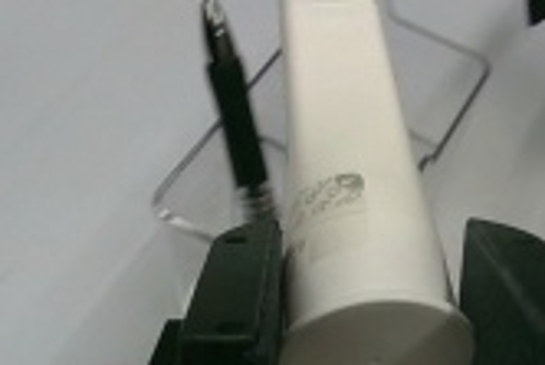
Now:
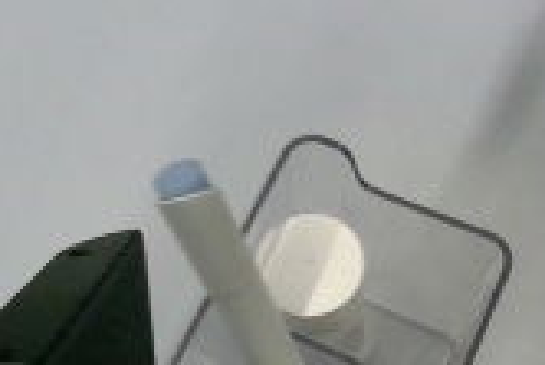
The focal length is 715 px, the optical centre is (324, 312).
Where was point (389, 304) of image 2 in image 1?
hidden
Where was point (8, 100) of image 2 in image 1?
out of view
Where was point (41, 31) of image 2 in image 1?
out of view
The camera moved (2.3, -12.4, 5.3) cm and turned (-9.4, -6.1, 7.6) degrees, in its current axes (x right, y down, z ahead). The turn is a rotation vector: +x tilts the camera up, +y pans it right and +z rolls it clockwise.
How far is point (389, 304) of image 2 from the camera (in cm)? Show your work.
In image 1: hidden, so can't triangulate
Depth ≈ 27.1 cm
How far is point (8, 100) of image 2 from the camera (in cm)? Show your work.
In image 1: out of view, so can't triangulate
Depth ≈ 30.7 cm
